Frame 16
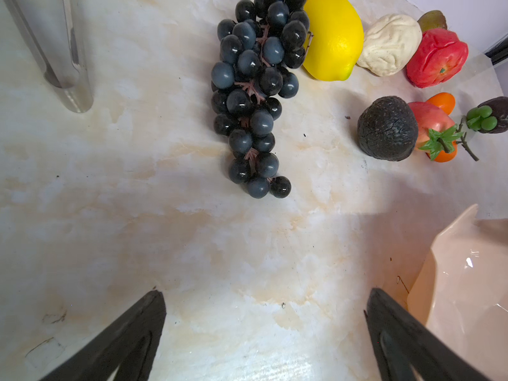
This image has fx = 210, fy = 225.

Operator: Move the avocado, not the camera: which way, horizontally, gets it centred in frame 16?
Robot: Left.
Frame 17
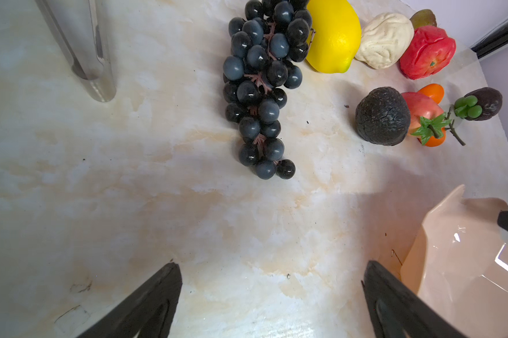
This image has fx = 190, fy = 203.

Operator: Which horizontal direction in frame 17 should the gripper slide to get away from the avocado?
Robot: Left.
